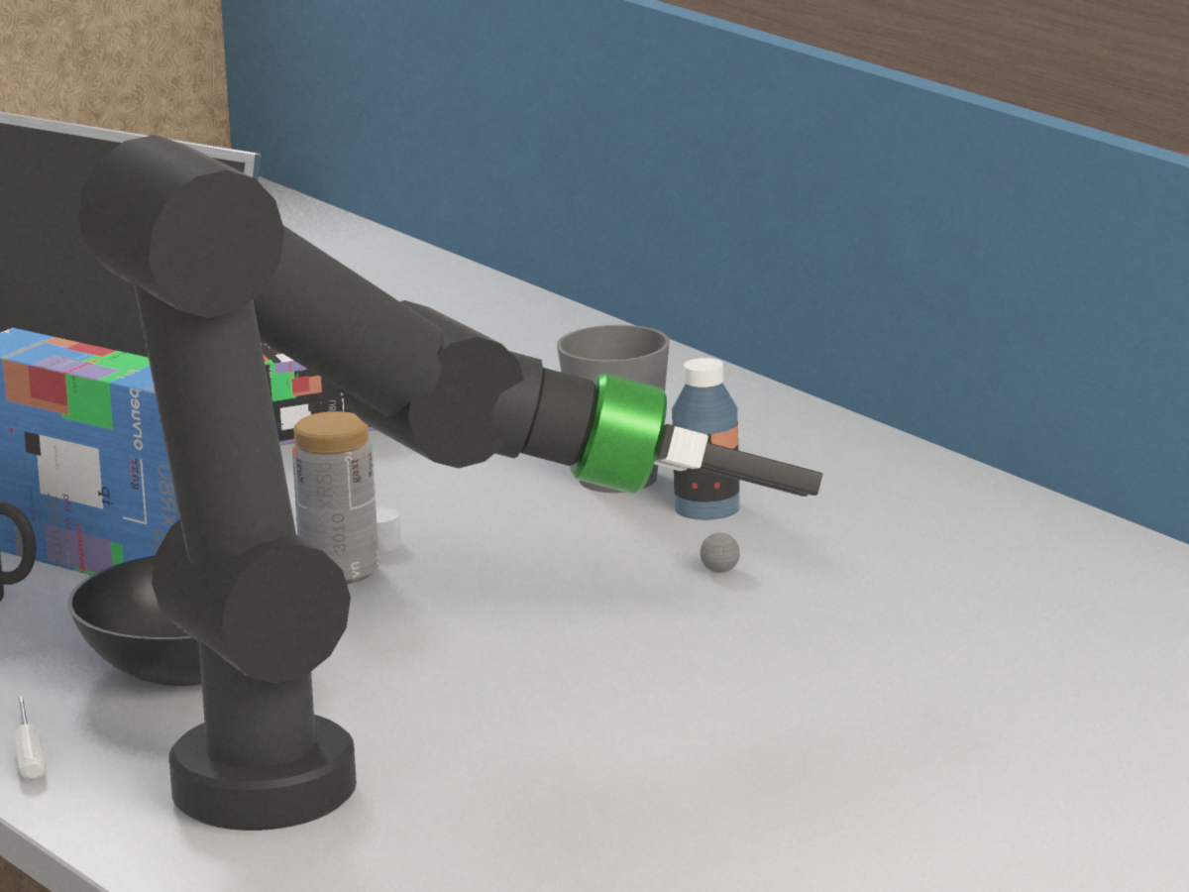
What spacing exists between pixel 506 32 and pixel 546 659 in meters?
0.92

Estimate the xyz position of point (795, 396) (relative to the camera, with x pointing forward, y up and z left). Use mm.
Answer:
(3425, 41, -167)

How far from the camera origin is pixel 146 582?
2.98 meters

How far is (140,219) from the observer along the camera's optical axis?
2520 mm

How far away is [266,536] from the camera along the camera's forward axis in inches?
103.53

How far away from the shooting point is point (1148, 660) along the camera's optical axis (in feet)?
9.46

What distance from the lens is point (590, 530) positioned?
10.348ft

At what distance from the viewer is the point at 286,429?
132.05 inches

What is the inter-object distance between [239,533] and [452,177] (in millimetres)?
1223

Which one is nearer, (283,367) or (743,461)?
(743,461)

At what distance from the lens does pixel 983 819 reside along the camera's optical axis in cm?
265.1

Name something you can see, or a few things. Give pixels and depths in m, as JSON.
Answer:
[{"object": "ball", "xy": [719, 552], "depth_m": 3.047}, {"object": "bottle", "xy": [720, 425], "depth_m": 3.143}]

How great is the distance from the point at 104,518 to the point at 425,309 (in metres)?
0.35

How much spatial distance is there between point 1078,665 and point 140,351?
0.95 meters

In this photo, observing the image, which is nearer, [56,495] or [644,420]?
[644,420]

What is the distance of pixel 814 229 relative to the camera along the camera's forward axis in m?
3.37

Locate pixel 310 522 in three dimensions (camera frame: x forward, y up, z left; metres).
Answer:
(3.051, -0.057, 0.210)
